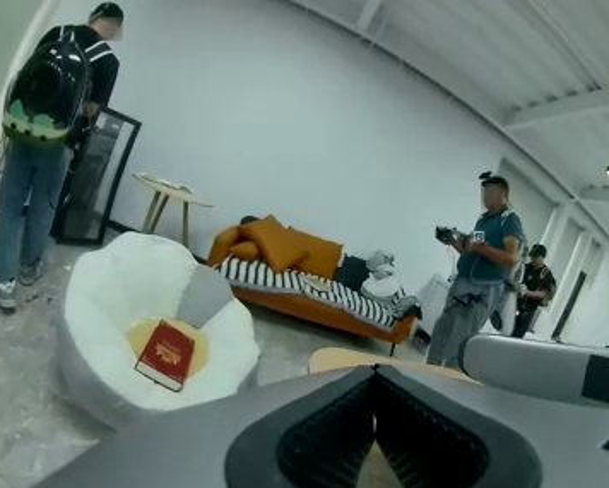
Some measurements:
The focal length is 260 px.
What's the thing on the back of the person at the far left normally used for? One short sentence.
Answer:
It's a backpack, used for carrying things on your back.
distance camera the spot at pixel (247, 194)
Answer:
Its depth is about 249cm.
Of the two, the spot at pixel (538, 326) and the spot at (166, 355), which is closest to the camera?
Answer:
The spot at (166, 355), I think.
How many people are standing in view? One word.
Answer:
Three
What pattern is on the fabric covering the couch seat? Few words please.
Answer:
black and white stripes
